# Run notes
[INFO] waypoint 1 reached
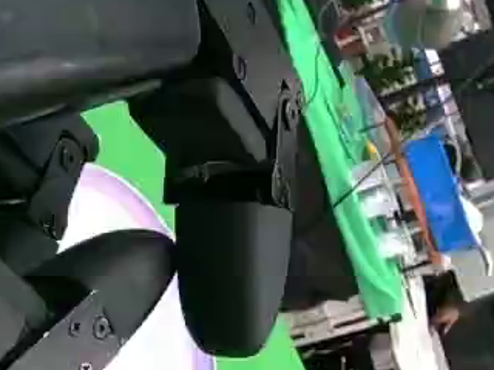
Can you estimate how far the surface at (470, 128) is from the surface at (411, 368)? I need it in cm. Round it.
137 centimeters
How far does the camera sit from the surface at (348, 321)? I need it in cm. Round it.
114 centimeters
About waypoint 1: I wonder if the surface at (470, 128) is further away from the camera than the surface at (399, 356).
yes
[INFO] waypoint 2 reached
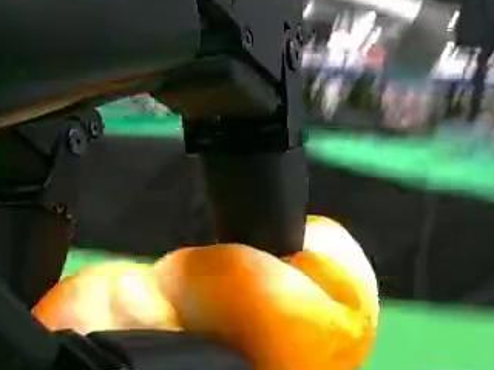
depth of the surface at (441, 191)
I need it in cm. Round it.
93 centimeters
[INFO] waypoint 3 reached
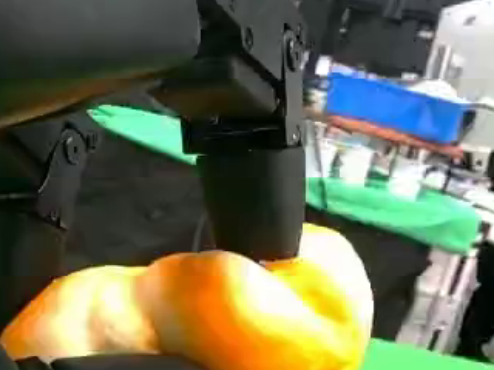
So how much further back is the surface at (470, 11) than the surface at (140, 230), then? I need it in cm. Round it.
46 centimeters
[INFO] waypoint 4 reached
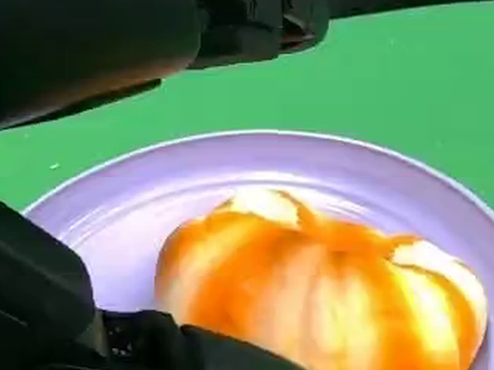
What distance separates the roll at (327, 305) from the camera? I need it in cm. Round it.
17 centimeters
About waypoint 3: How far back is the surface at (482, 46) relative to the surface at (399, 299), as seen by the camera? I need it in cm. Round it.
46 centimeters
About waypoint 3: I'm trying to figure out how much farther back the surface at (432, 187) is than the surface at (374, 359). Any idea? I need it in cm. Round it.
53 centimeters
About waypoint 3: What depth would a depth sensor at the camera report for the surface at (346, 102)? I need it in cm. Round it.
102 centimeters
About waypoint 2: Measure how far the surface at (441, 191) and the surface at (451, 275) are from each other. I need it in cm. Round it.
13 centimeters
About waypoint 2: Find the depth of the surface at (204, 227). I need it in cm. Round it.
106 centimeters
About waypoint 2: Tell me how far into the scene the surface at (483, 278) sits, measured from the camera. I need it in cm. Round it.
94 centimeters
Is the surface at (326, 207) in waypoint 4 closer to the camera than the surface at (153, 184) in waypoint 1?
yes
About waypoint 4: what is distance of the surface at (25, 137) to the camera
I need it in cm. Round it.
35 centimeters
